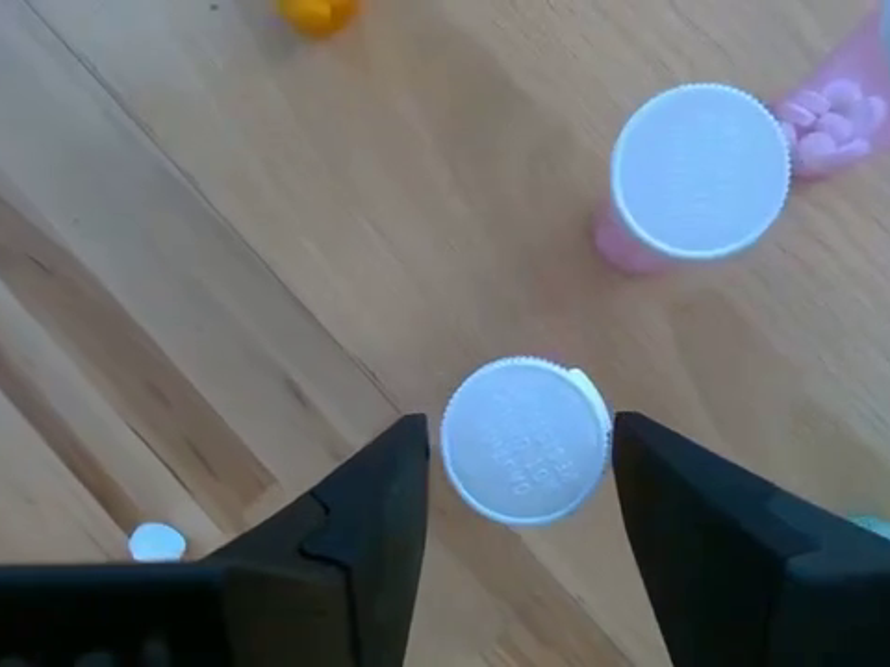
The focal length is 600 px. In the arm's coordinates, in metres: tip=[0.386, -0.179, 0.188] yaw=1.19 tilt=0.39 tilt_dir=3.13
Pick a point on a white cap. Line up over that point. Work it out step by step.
White cap: at (525, 425)
Where the gripper would land: (531, 436)
Gap right in the picture ≈ 0.000 m
Gap up in the picture ≈ 0.004 m
Picture right, in the arm's axes = (cos(yaw), sin(yaw)) = (cos(1.19), sin(1.19)) = (0.372, 0.928)
Picture up, in the arm's axes = (-sin(yaw), cos(yaw)) = (-0.928, 0.372)
Move = gap right * picture right + gap up * picture up = 0.000 * (0.372, 0.928) + 0.004 * (-0.928, 0.372) = (-0.004, 0.001) m
Goal = tip + move = (0.386, -0.179) + (-0.004, 0.001) = (0.382, -0.178) m
Length of the move = sqrt((-0.004)^2 + 0.001^2) = 0.004 m
Lined up before moving (within 0.02 m)? 0.004 < 0.02, so yes
